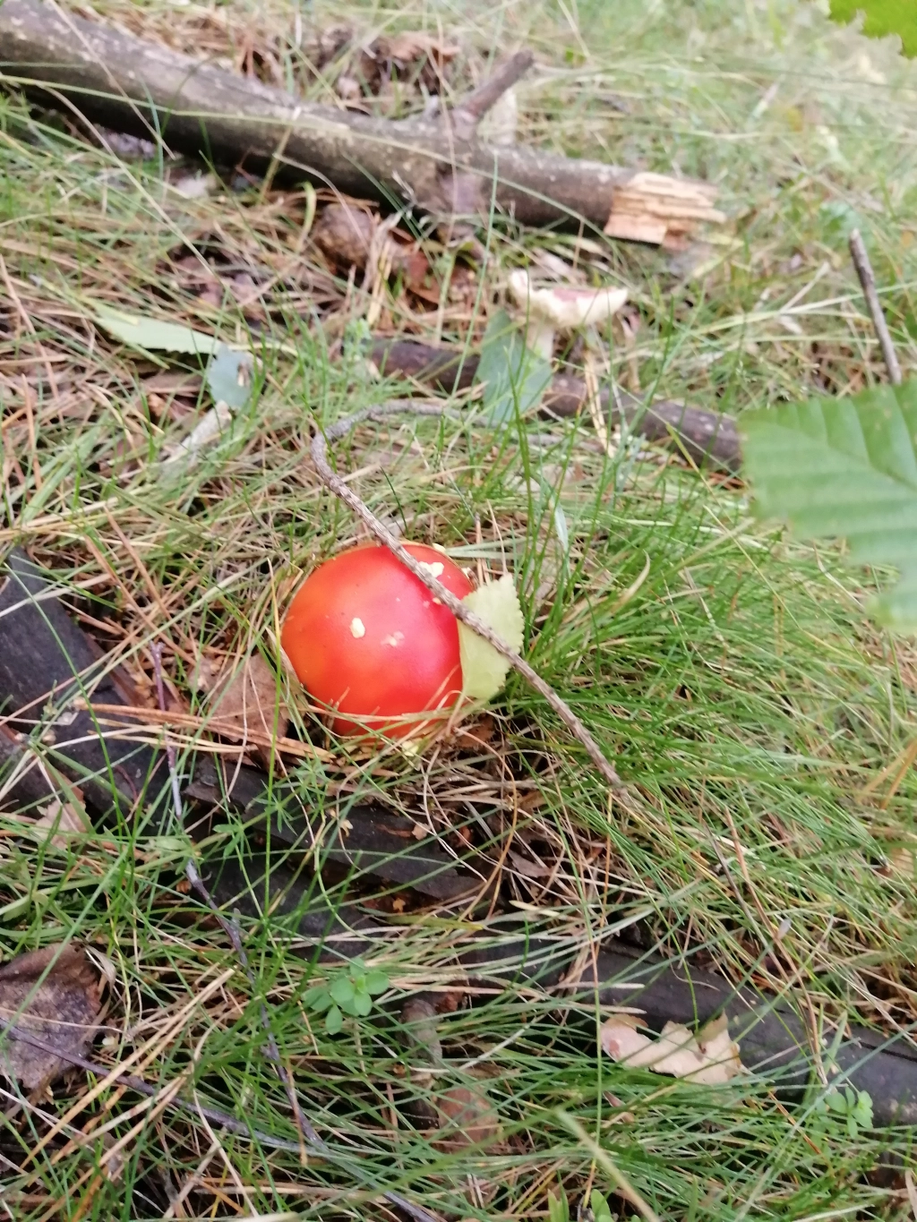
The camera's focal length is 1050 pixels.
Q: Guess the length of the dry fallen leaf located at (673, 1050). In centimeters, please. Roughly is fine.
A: 5 centimeters
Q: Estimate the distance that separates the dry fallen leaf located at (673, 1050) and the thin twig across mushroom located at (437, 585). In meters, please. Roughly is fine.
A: 0.18 meters
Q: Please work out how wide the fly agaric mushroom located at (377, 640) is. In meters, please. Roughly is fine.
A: 0.07 meters
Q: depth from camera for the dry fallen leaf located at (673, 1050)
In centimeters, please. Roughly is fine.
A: 36 centimeters
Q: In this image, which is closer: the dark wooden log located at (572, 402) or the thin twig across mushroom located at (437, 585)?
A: the thin twig across mushroom
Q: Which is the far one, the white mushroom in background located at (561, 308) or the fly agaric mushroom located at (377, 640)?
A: the white mushroom in background
